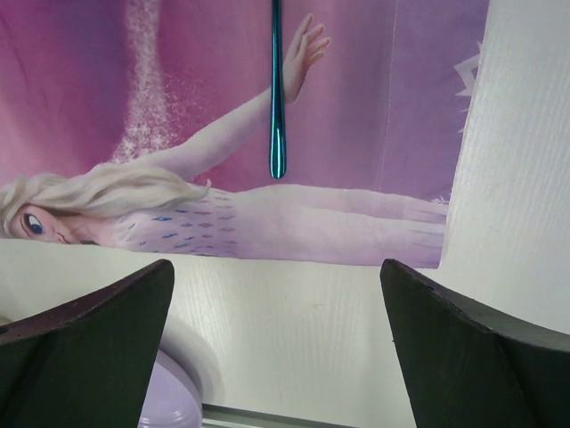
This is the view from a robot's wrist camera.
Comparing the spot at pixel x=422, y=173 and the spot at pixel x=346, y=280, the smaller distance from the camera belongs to the spot at pixel x=422, y=173.
